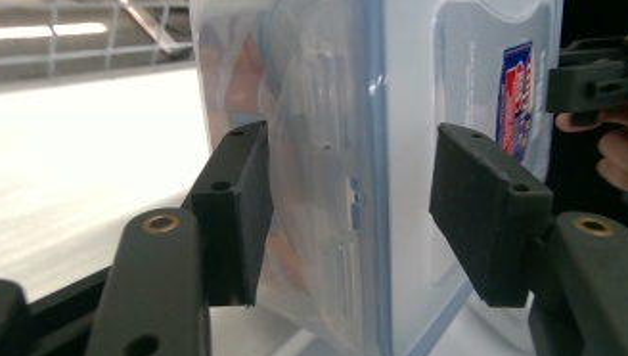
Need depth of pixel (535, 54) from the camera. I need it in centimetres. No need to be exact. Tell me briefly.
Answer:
From the lens, pixel (535, 54) is about 22 cm away.
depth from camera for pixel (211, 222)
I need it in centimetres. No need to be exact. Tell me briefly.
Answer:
Measured from the camera, pixel (211, 222) is 8 cm away.
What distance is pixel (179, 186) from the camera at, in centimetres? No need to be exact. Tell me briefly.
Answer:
From the viewpoint of this photo, pixel (179, 186) is 43 cm away.
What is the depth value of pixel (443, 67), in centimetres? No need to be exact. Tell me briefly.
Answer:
The z-distance from the camera to pixel (443, 67) is 14 cm.
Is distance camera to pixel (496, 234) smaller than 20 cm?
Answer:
yes
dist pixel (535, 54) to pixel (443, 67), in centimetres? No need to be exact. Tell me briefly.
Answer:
From pixel (535, 54) to pixel (443, 67) it is 11 cm.
